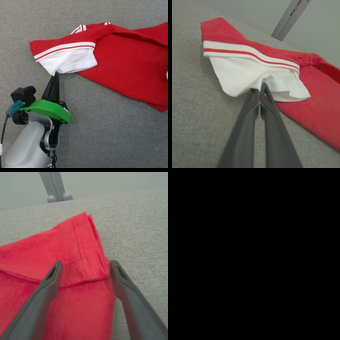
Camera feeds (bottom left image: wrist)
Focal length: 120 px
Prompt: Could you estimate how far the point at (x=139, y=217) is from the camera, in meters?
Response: 0.161 meters

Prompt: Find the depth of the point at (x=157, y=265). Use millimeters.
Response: 116 millimeters

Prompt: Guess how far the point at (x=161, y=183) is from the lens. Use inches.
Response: 17.8 inches

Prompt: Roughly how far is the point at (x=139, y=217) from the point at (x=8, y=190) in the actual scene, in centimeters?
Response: 54.0 centimeters

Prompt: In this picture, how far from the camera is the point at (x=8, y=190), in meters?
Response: 0.467 meters

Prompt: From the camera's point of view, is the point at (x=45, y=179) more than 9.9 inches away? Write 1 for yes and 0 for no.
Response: 1

